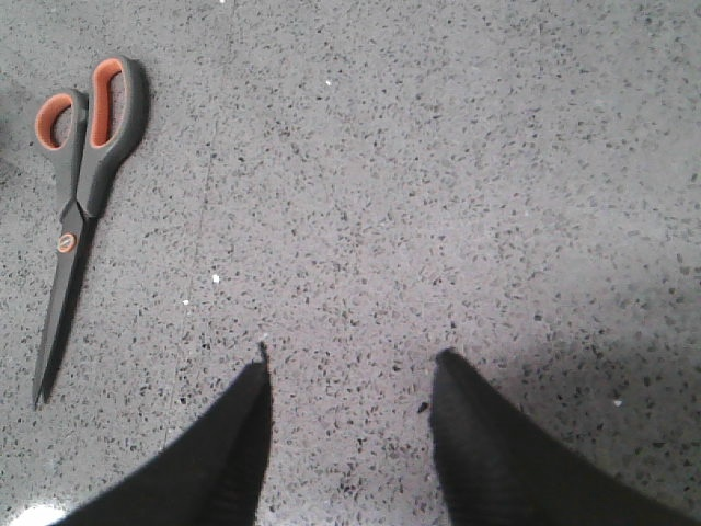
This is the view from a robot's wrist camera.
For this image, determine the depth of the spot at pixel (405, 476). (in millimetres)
Estimated at 191mm.
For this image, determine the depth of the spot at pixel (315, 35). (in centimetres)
Maybe 28.6cm.
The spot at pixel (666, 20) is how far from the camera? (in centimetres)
Close to 21.9cm.
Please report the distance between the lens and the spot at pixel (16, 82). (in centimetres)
Close to 36.8cm.
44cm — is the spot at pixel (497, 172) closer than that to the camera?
yes
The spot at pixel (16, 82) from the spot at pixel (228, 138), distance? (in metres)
Around 0.194m.
